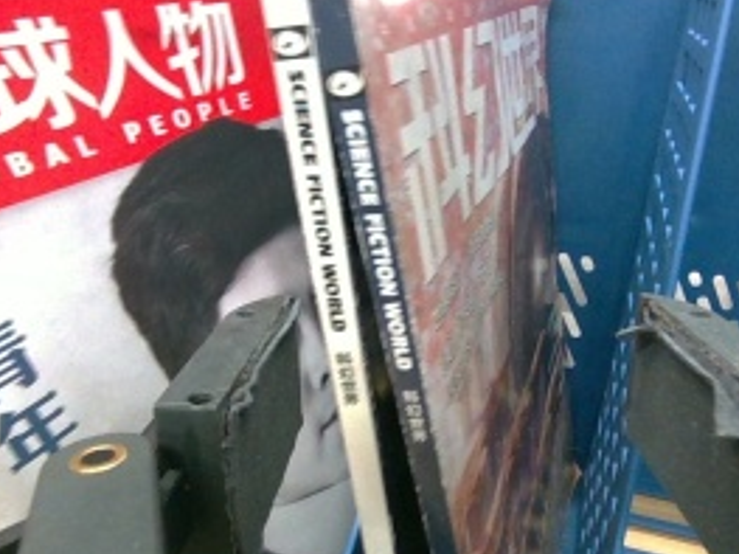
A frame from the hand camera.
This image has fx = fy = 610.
If you measured from the camera, how much farther would the spot at x=248, y=262 be than the dark magazine at pixel x=481, y=282, in cm? Round it. -> 7 cm
the spot at x=622, y=49 further than 60 cm from cam
Answer yes or no. -> No
Is the spot at x=54, y=49 nearer to the point the photo was taken from than the spot at x=234, y=456? Answer yes or no. -> No
If I'm looking through this camera, how far away is the spot at x=85, y=198, in cm? Round it. -> 17 cm
What depth would a depth sensor at the camera report for the spot at x=307, y=60, in cm? Round it. -> 8 cm
Determine whether the spot at x=271, y=257 is located at a distance greater than 10 cm from the camera. Answer yes or no. -> Yes
what's the real distance the spot at x=248, y=262 to the spot at x=85, y=198
Measure in cm. Round it. -> 6 cm
